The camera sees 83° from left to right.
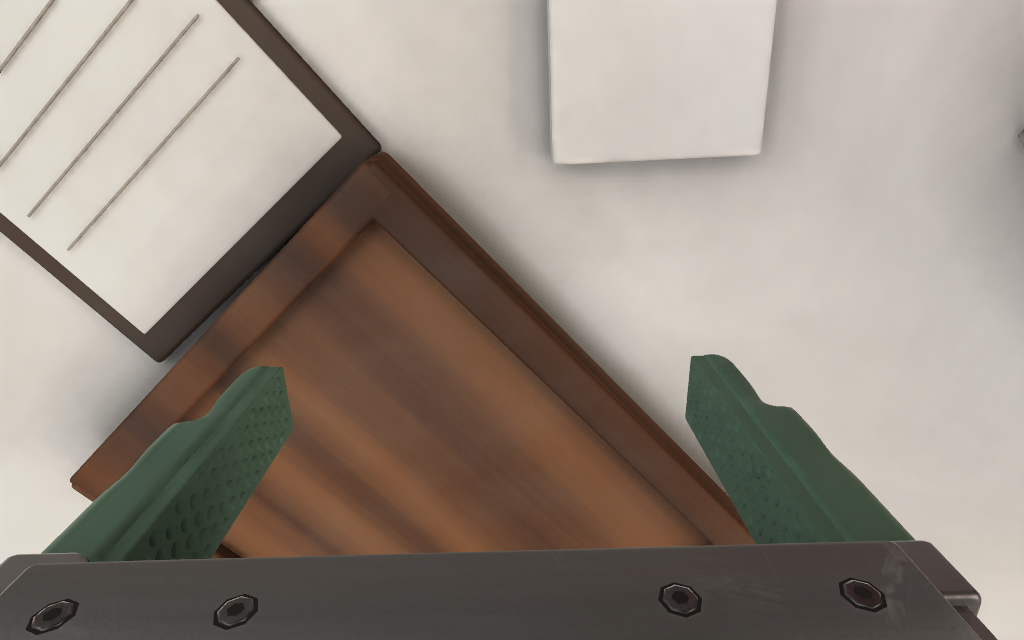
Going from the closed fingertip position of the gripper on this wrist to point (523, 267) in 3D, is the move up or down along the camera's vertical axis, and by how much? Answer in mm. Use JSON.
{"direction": "up", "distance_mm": 42}

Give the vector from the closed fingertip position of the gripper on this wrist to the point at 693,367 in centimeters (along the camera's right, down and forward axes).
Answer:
(5.6, -0.7, -0.6)

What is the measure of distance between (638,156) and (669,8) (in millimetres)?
48

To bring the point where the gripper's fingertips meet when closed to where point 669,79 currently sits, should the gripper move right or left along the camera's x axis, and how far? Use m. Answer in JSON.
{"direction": "right", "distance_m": 0.061}

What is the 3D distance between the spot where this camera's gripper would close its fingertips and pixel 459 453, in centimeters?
9.8

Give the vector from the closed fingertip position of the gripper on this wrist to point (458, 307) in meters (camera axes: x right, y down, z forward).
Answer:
(-0.014, -0.025, 0.064)

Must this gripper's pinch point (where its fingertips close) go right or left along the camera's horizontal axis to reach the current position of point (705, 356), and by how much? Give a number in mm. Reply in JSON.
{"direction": "right", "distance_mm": 59}

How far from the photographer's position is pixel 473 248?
222 mm

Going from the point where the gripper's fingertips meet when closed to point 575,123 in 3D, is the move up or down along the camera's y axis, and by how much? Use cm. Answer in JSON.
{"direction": "up", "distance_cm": 8.9}

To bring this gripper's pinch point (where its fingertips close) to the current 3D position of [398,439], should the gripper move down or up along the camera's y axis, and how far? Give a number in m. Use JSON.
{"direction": "down", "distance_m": 0.031}

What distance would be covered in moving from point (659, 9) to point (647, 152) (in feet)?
0.149

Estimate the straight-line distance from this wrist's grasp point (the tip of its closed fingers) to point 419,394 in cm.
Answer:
8.6

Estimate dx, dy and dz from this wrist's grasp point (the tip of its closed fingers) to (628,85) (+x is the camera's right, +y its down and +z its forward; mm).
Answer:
(47, -101, 38)

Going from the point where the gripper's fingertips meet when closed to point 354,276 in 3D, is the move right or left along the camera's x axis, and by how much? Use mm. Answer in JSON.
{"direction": "left", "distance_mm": 54}

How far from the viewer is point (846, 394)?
0.260m

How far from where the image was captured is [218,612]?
0.066m

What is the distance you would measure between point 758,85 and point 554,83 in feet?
0.230

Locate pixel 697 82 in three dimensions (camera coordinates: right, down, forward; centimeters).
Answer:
(6.4, -8.1, 19.9)

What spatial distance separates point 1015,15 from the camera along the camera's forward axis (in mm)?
204

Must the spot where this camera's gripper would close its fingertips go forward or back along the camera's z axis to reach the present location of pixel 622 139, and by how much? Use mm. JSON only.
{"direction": "forward", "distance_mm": 44}
